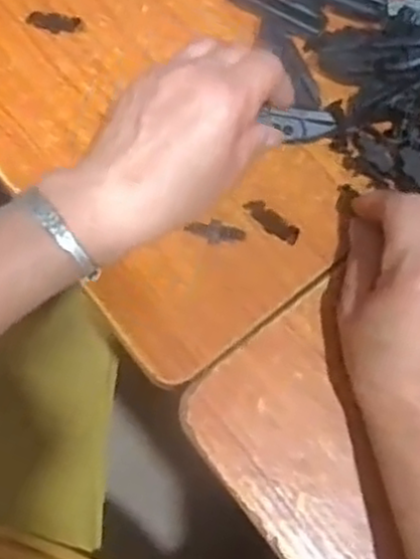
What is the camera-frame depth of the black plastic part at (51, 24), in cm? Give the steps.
Opposite edges: (26, 17), (83, 29)
True size across the view ≈ 3.8 cm
Size in pixels = √((83 − 26)² + (29 − 17)²) = 58 px
Focal length ≈ 730 px
Depth = focal length × true size / size in pixels = 730 × 3.8 / 58 = 47.8 cm
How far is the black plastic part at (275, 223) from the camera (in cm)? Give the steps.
Opposite edges: (244, 203), (296, 242)
True size across the view ≈ 3.8 cm
Size in pixels = √((296 − 244)² + (242 − 203)²) = 65 px
Depth = focal length × true size / size in pixels = 730 × 3.8 / 65 = 42.7 cm
